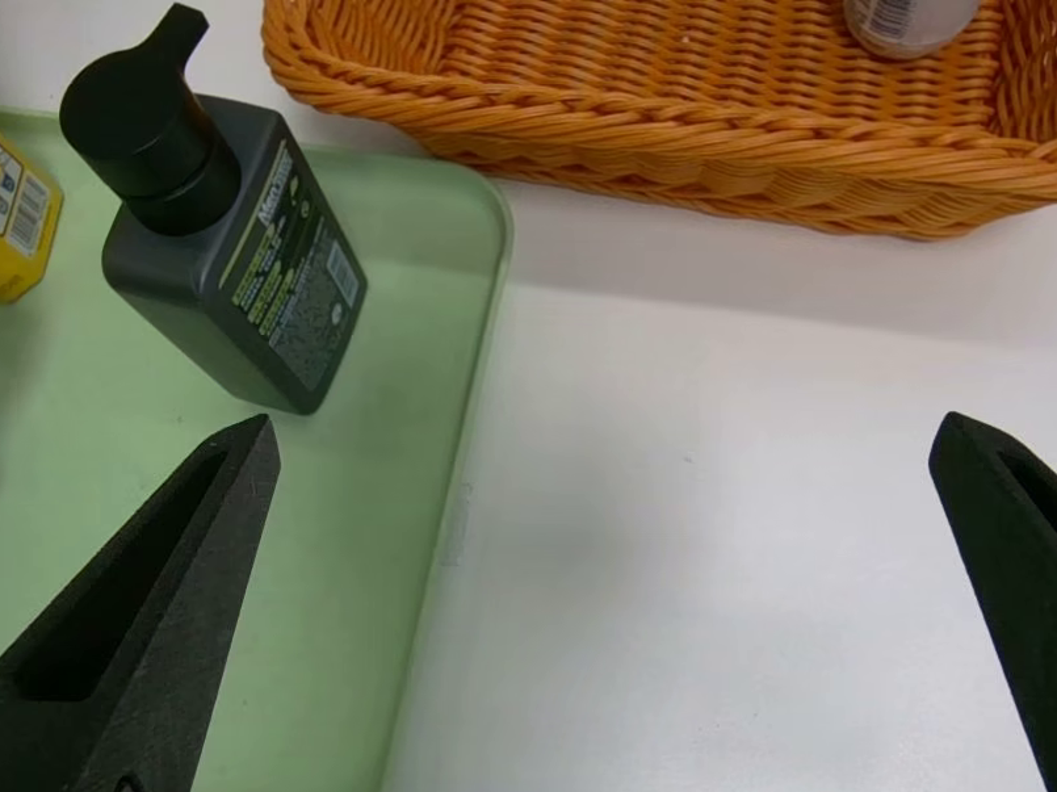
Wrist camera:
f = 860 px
The span of the black bottle near 226,258 from edge to edge is 7 centimeters.
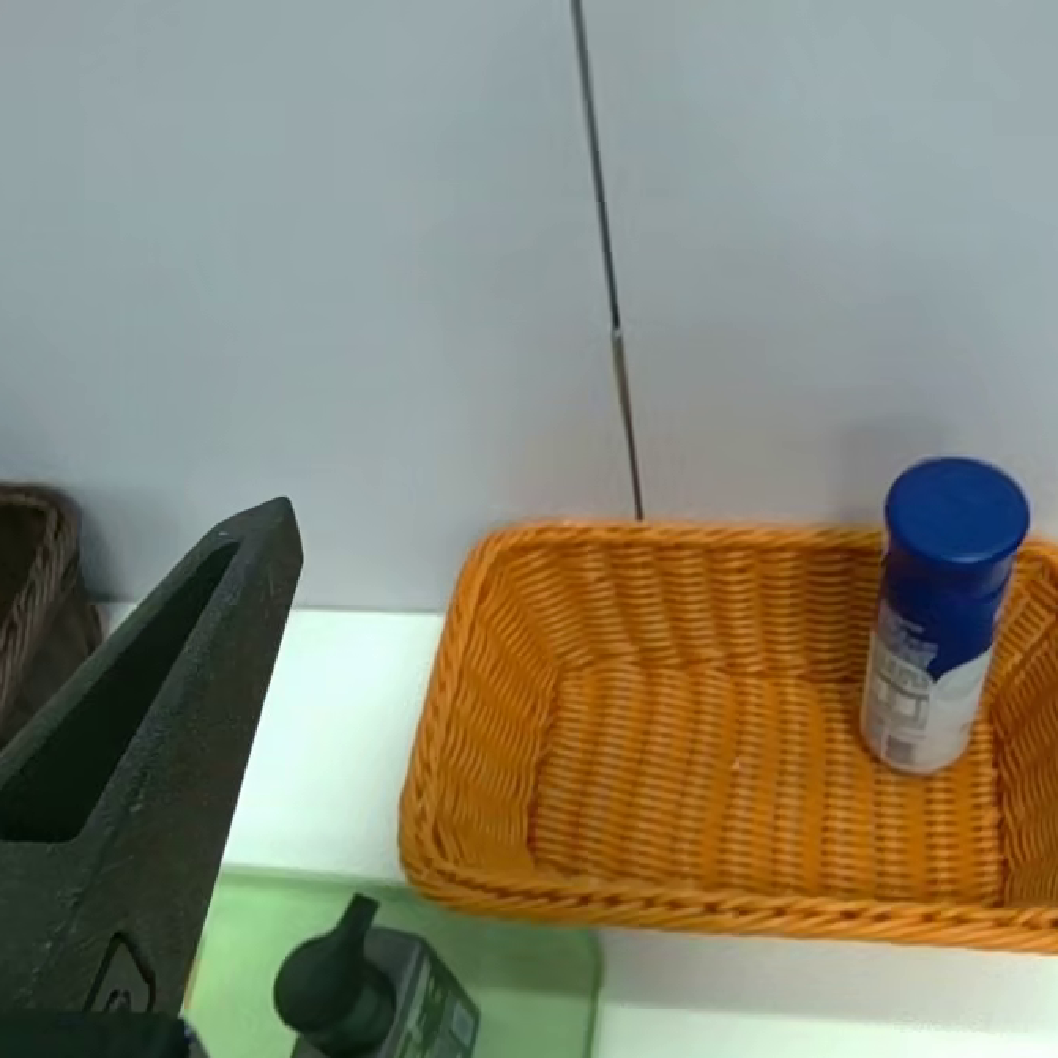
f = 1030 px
The span of the blue-capped bottle near 956,510 from edge to edge is 4 centimeters.
